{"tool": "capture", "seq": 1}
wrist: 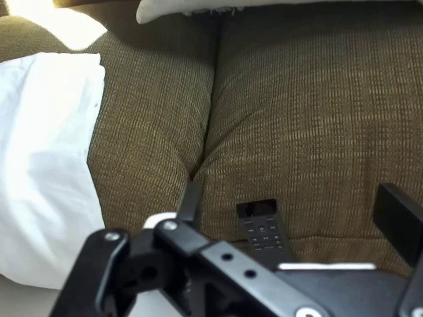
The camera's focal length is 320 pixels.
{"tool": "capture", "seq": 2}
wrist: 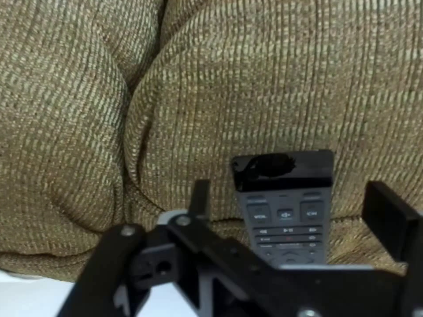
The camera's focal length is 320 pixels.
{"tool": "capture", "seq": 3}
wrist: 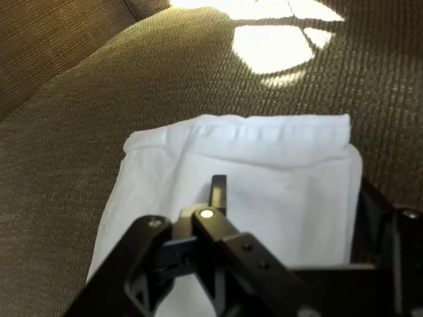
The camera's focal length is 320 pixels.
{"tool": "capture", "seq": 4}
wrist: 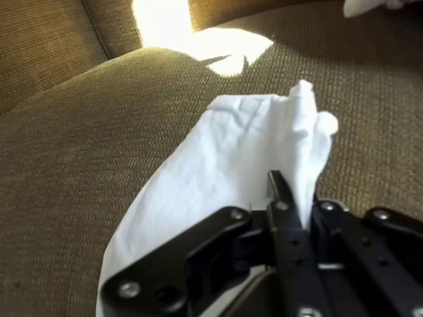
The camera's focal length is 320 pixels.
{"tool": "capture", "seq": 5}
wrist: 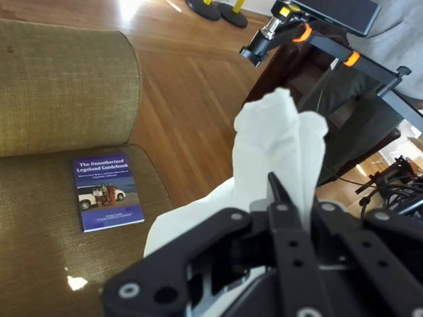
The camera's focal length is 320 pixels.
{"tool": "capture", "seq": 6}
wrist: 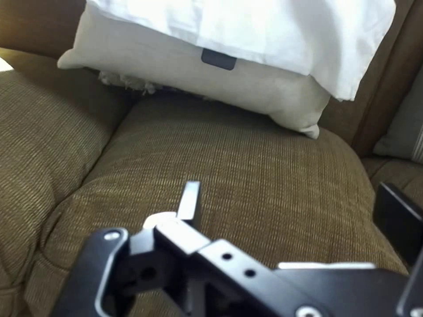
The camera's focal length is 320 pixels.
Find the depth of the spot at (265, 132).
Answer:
57.3 centimeters.
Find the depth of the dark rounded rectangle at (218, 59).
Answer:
42.6 centimeters.
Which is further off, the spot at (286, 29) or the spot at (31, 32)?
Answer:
The spot at (31, 32).
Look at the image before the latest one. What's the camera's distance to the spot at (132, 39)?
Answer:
217.9 centimeters.
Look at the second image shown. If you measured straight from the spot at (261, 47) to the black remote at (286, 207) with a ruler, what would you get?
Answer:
8.4 centimeters.
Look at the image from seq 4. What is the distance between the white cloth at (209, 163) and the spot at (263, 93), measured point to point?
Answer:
11.8 centimeters.
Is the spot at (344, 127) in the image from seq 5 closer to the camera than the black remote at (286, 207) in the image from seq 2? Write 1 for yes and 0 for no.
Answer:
0
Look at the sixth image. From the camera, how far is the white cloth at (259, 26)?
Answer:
43.1 centimeters.
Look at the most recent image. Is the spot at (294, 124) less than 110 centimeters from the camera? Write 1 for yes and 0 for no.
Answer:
1
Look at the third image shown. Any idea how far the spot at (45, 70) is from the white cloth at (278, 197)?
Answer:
41.7 centimeters.
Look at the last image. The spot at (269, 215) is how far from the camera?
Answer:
44.9 centimeters.
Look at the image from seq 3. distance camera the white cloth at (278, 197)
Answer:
15.9 centimeters.
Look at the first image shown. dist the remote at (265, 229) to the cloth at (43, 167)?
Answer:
27.7 centimeters.
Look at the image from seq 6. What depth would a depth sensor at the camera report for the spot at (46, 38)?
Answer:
70.0 centimeters.
